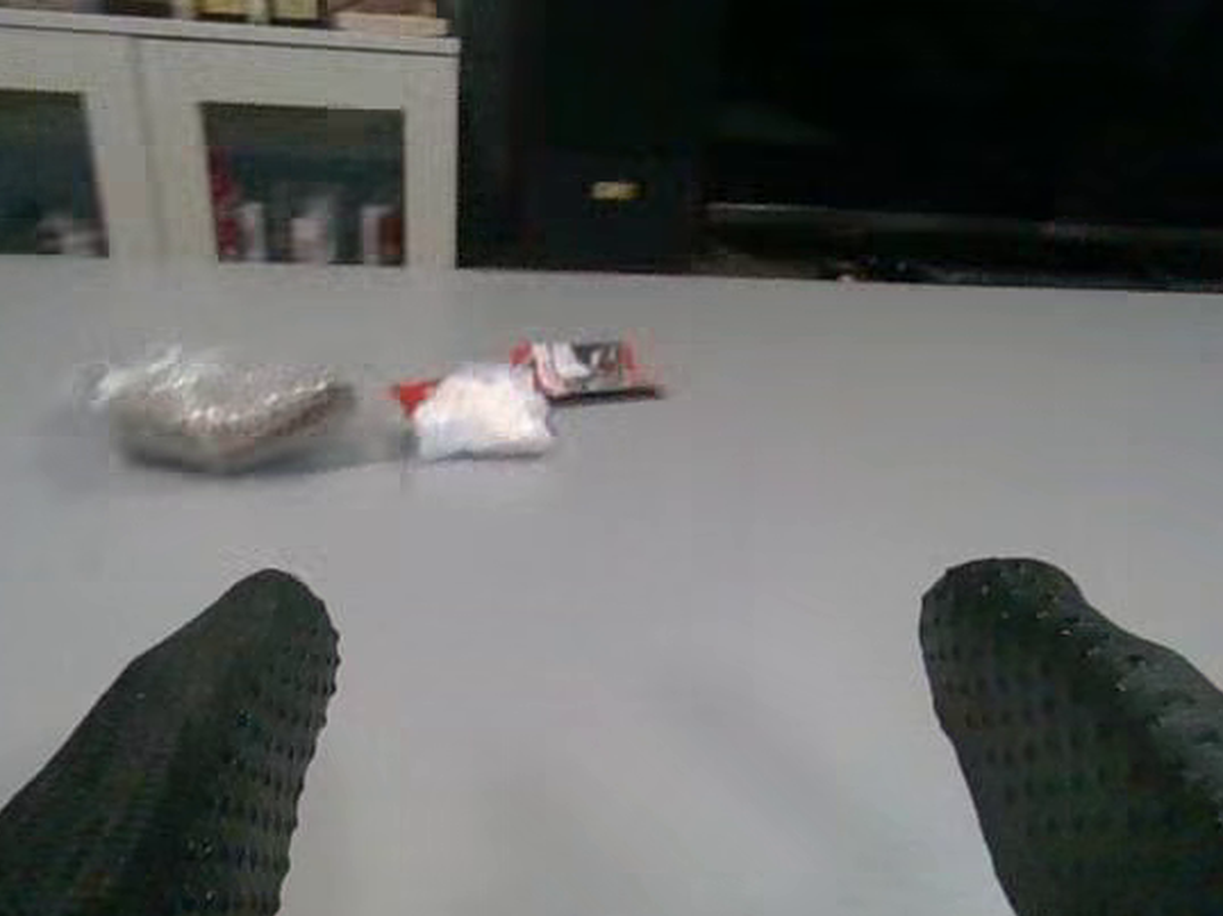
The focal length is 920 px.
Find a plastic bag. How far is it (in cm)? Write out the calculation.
Location: (185, 407)
Edge pixels: (92, 390), (327, 431)
Span in the image = √((327 − 92)² + (431 − 390)²) = 239 px
Real span ≈ 9.8 cm
Depth = focal length × real span / span in the image = 920 × 9.8 / 239 = 37.7 cm
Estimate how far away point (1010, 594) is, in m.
0.086
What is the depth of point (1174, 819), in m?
0.064
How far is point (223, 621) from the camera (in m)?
0.084
